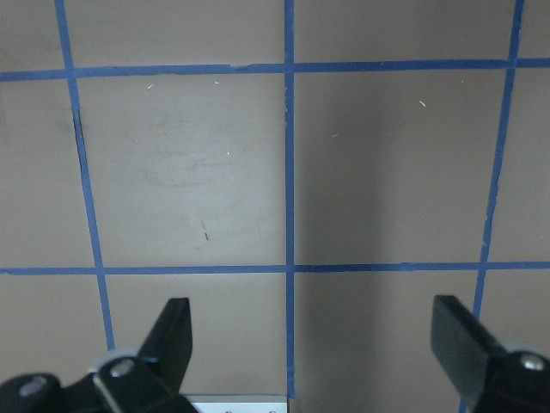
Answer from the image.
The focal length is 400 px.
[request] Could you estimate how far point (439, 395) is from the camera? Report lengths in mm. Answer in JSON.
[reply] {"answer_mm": 554}
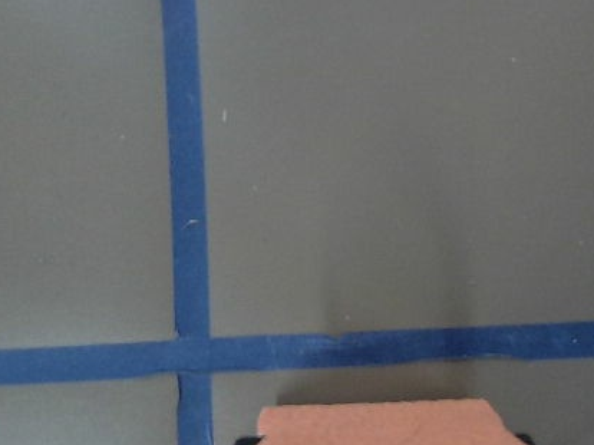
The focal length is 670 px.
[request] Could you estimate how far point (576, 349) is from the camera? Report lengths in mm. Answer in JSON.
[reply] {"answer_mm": 177}
